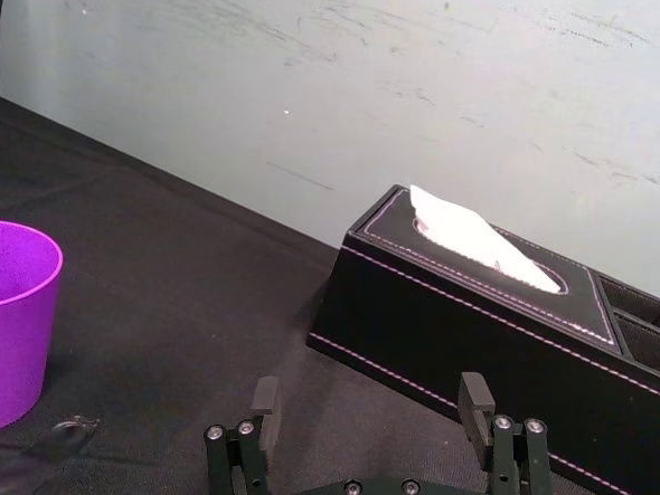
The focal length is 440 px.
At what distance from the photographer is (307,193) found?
0.72m

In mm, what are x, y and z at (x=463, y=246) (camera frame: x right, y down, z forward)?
(90, -1, 293)

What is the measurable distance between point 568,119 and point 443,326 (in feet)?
1.39

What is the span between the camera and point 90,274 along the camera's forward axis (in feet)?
1.02

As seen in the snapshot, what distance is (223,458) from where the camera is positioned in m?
0.14

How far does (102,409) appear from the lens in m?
0.23

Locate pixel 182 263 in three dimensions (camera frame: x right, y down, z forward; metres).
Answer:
(-0.117, 0.012, 0.353)

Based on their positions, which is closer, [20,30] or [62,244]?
[62,244]

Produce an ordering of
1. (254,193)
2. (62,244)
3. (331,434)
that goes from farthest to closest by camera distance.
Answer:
(254,193)
(62,244)
(331,434)

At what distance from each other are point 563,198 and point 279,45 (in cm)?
45.9

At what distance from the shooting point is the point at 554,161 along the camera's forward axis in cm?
57.4

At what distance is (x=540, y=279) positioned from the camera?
287mm

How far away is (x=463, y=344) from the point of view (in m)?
0.27

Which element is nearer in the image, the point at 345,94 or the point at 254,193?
the point at 345,94

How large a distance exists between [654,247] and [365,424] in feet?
1.71

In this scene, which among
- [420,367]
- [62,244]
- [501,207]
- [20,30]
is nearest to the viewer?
[420,367]

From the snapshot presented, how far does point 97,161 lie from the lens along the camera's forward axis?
1.496ft

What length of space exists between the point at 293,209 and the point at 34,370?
1.841ft

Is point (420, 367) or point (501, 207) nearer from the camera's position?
point (420, 367)

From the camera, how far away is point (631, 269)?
0.59 metres

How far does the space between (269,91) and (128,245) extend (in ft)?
1.36

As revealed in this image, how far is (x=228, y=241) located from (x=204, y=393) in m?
0.17

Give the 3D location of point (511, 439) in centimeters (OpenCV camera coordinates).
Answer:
(6.1, 6.4, 14.3)
